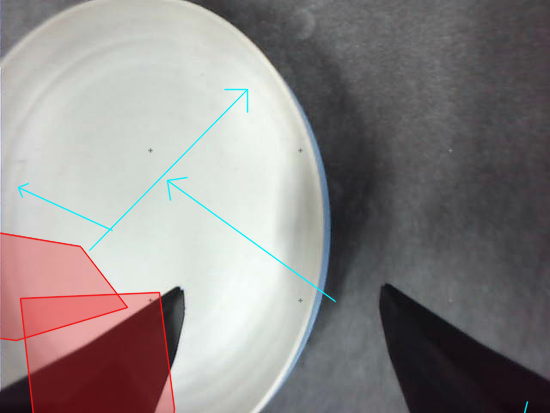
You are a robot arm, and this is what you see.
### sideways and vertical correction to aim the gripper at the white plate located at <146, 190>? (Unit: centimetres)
7.1 centimeters left, then 0.7 centimeters up

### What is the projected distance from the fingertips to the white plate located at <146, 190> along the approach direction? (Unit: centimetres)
approximately 8.6 centimeters

